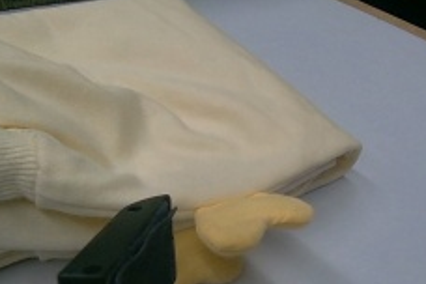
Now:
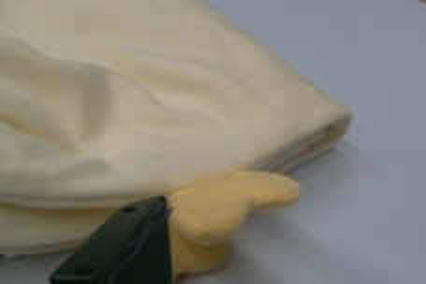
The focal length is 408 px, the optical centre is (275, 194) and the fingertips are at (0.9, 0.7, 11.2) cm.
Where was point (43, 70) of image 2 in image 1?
[89, 93]
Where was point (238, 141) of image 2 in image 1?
[257, 165]
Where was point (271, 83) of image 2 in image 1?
[289, 113]
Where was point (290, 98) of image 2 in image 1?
[306, 128]
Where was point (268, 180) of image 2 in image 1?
[283, 202]
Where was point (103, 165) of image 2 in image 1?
[137, 180]
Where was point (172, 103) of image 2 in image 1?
[198, 128]
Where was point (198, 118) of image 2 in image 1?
[222, 143]
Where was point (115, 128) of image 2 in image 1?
[147, 148]
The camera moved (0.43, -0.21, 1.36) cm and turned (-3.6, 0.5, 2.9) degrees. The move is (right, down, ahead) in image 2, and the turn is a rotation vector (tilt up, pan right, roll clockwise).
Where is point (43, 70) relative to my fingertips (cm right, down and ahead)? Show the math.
In image 1: (89, 93)
Lens distortion: small
Without the rotation = (89, 93) rotated by (3.6, -0.5, -2.9) degrees = (76, 75)
Shift in x = 76 - 43 = 33 px
Pixels from centre = 76 - 275 = -199 px
Depth = (focal length * move right - pixels from centre * move ahead) / shift = (408 * 0.43 - (-199) * 1.36) / 33 = (175.44 - (-270.64)) / 33 = 446.08 / 33 = 13.5 cm
Right of the camera = (x - centre x) * depth / focal length = (43 - 275) * 13.5 / 408 = -7.7 cm
Down from the camera = (y - centre y) * depth / focal length = (70 - 194) * 13.5 / 408 = -4.1 cm
From the fingertips = (right, down, depth) - fingertips = (-7.7, -4.1, 13.5) - (0.9, 0.7, 11.2) = (-8.6, -4.8, 2.3) cm
Between the fingers? no
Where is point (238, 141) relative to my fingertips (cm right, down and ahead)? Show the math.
In image 1: (257, 165)
Lens distortion: small
Without the rotation = (257, 165) rotated by (3.6, -0.5, -2.9) degrees = (251, 140)
Shift in x = 251 - 238 = 13 px
Pixels from centre = 251 - 275 = -24 px
Depth = (focal length * move right - pixels from centre * move ahead) / shift = (408 * 0.43 - (-24) * 1.36) / 13 = (175.44 - (-32.64)) / 13 = 208.08 / 13 = 16.0 cm
Right of the camera = (x - centre x) * depth / focal length = (238 - 275) * 16.0 / 408 = -1.5 cm
Down from the camera = (y - centre y) * depth / focal length = (141 - 194) * 16.0 / 408 = -2.1 cm
From the fingertips = (right, down, depth) - fingertips = (-1.5, -2.1, 16.0) - (0.9, 0.7, 11.2) = (-2.4, -2.8, 4.8) cm
Between the fingers? no
